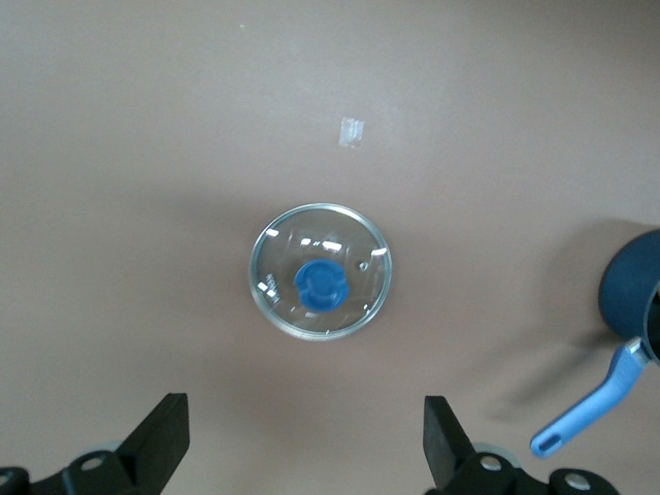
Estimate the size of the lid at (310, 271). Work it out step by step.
Real size ≈ 17.2 cm
Endpoints: (250, 271), (391, 271)
Apparent size = 391 - 250 = 141 px
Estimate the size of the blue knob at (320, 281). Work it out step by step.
Real size ≈ 6.0 cm
Endpoints: (314, 260), (330, 311)
Apparent size = √((330 - 314)² + (311 - 260)²) = 53 px
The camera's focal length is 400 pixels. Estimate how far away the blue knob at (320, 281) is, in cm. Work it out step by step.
Distance = focal length × real size / apparent size = 400 × 6.0 / 53 = 45.3 cm
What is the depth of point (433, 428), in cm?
13.6
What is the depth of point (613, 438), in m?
0.571
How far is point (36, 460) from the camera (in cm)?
54.5
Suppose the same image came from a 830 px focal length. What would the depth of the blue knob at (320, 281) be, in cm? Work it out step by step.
Distance = focal length × real size / apparent size = 830 × 6.0 / 53 = 94.0 cm
